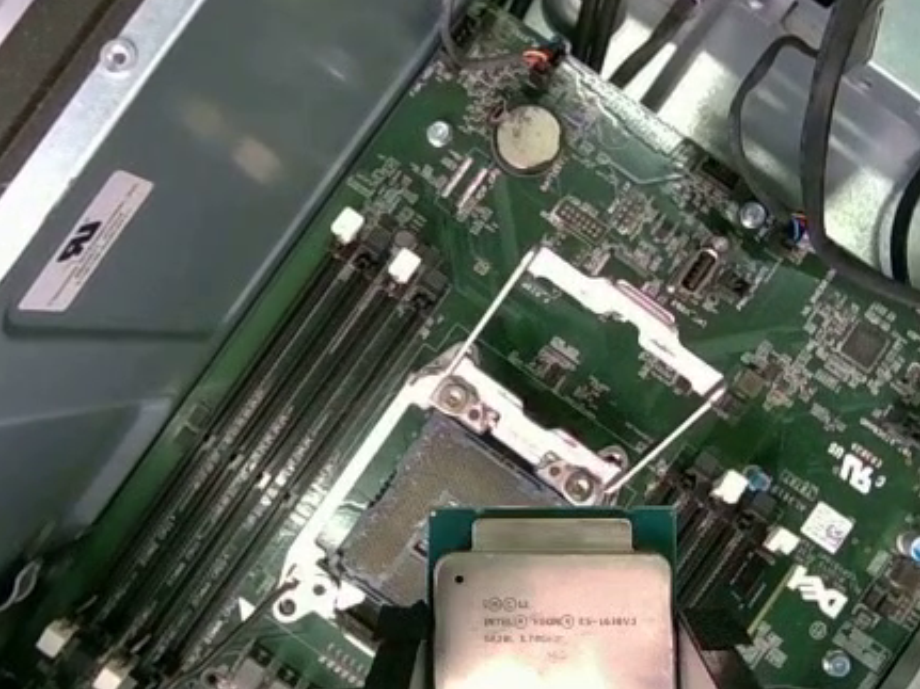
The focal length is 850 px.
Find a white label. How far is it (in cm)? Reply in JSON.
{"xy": [77, 259], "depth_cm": 15.2}
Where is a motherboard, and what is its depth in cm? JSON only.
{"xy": [536, 306], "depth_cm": 26.2}
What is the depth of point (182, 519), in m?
0.258
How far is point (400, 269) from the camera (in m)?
0.245
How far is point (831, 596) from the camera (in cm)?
25.9
